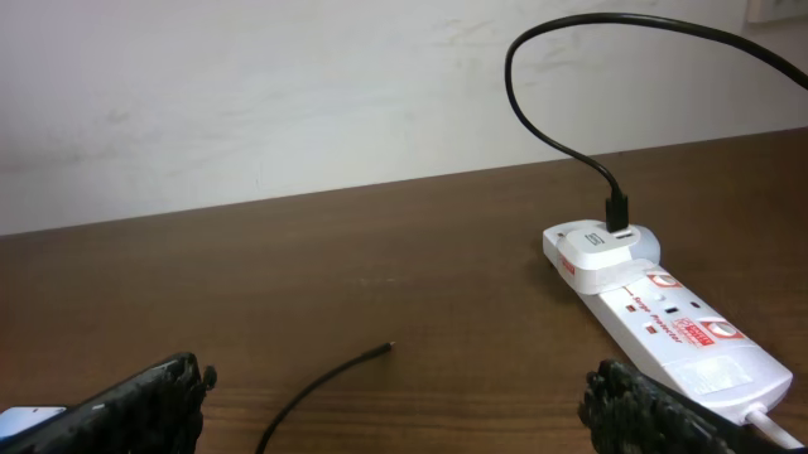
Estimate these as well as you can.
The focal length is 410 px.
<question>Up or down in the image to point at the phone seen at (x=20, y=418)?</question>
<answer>Down.</answer>
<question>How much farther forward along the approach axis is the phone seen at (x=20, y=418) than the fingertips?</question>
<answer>0.170 metres.</answer>
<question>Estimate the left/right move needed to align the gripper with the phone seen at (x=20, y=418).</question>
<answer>Left by 0.319 metres.</answer>
